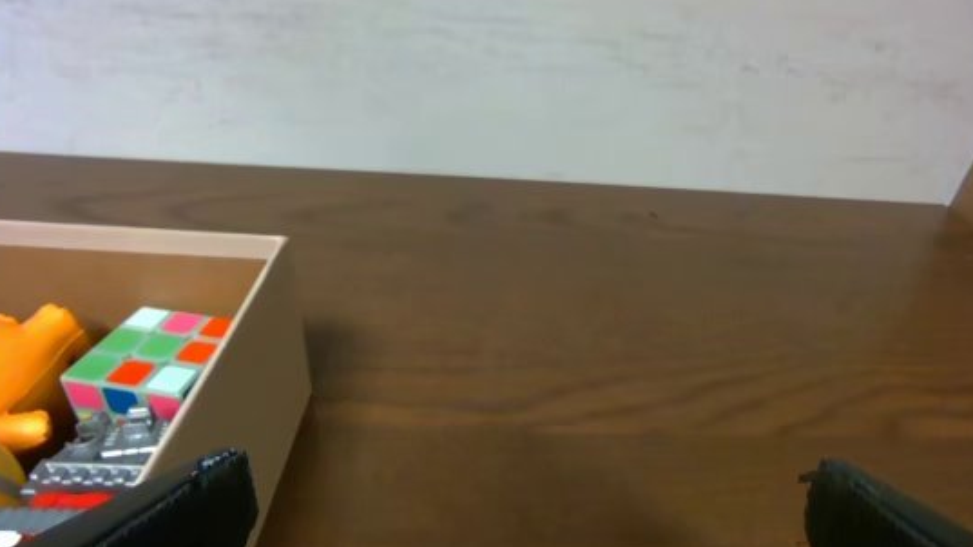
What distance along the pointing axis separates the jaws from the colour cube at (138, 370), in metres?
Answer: about 0.139 metres
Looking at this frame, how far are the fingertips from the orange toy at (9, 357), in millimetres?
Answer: about 259 millimetres
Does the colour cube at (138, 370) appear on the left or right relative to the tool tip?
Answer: left
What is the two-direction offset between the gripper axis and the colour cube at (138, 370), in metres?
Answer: left by 0.165 metres, then down by 0.066 metres
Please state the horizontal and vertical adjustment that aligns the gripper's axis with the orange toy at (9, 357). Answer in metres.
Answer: left by 0.214 metres, then down by 0.057 metres
